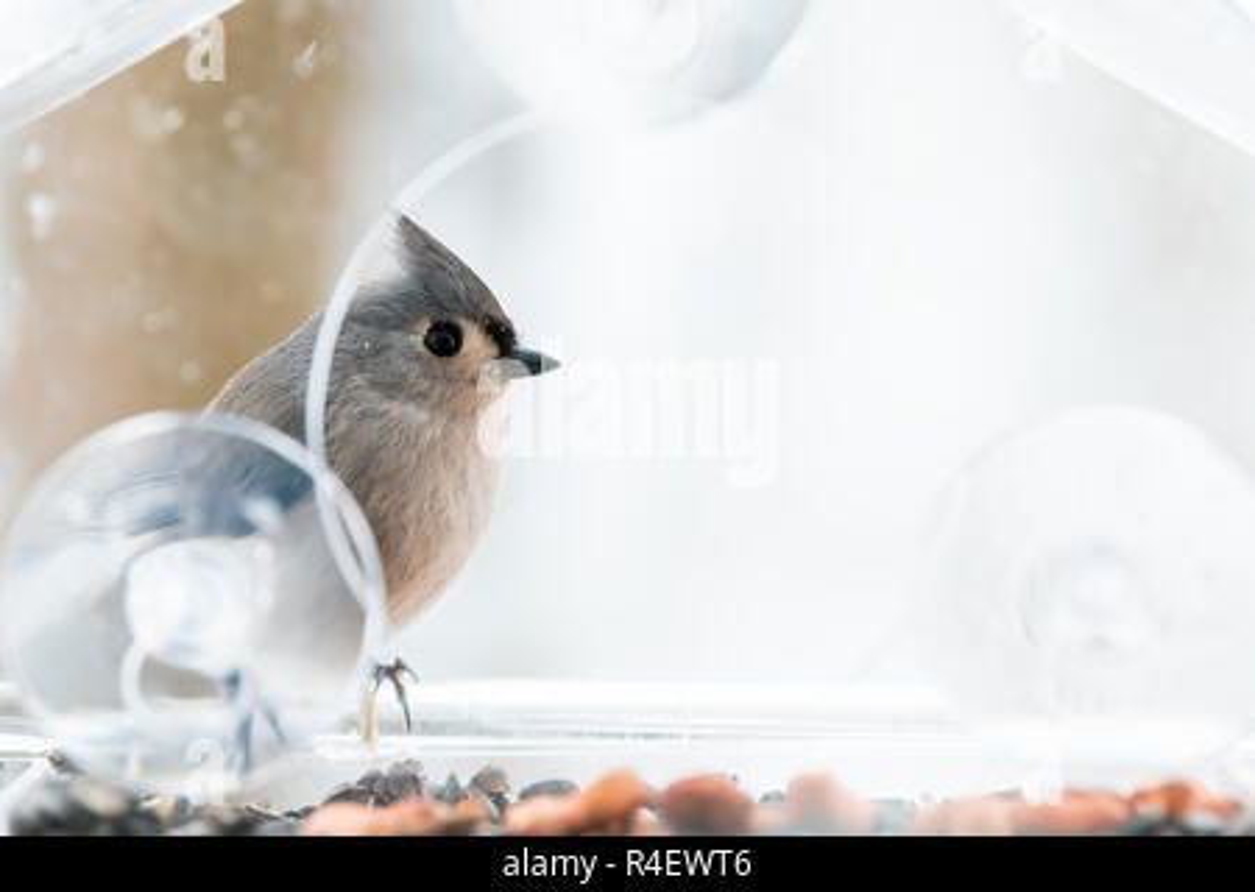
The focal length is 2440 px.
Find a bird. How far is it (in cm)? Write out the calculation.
Pixel: (402, 416)
Edges: (402, 216), (408, 723)
Apparent size = √((408 − 402)² + (723 − 216)²) = 507 px
Physical size ≈ 10.5 cm
Depth = focal length × physical size ÷ apparent size = 2440 × 10.5 ÷ 507 = 50.5 cm
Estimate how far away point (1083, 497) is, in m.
0.48
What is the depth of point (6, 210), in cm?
53.9
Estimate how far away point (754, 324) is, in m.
0.54
